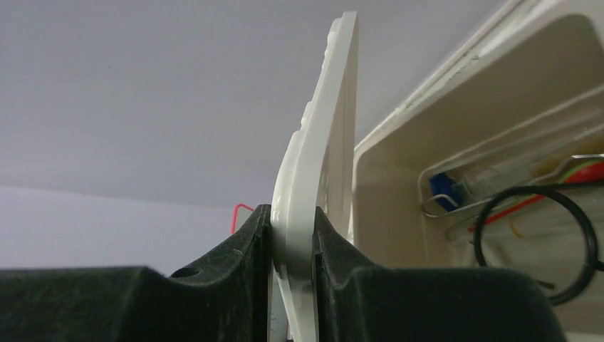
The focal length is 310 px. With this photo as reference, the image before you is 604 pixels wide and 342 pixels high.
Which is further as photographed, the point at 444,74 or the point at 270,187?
the point at 270,187

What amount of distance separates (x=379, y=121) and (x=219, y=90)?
325 mm

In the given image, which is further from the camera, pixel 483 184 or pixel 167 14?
pixel 167 14

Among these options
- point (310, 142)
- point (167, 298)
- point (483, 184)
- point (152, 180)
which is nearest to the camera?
point (167, 298)

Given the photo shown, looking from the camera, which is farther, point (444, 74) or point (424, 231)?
point (444, 74)

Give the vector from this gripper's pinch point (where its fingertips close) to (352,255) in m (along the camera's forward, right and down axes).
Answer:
(-0.064, 0.019, 0.004)

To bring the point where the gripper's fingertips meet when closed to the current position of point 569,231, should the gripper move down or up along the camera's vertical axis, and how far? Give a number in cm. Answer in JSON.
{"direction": "down", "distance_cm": 3.8}

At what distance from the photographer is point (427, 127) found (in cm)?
34.8

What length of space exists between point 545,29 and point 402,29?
0.268 m

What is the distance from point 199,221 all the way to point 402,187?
2.438 feet

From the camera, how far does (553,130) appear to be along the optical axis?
0.312 metres

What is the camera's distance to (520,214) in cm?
33.7

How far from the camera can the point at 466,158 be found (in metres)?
0.390

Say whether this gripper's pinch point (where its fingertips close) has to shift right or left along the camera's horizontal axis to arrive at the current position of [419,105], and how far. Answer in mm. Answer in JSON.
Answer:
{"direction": "right", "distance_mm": 128}

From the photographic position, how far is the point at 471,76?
0.268 metres

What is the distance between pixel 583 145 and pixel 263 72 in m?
0.430

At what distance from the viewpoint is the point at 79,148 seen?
694 mm

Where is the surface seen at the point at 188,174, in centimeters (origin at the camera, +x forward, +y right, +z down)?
(81.7, -30.6, 0.4)

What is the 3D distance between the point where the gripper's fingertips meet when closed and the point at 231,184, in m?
0.755

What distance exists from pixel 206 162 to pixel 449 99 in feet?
1.983

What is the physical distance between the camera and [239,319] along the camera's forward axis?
0.054 m

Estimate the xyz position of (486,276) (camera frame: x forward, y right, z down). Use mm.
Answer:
(34, 20, 11)

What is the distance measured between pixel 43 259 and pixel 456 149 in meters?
0.995

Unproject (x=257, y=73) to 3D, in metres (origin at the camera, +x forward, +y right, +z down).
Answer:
(0.519, -0.078, -0.168)

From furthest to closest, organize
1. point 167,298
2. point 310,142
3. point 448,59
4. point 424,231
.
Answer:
point 448,59
point 424,231
point 310,142
point 167,298

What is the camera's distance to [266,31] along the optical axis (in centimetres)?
45.1

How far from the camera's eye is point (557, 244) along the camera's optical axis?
30.1 cm
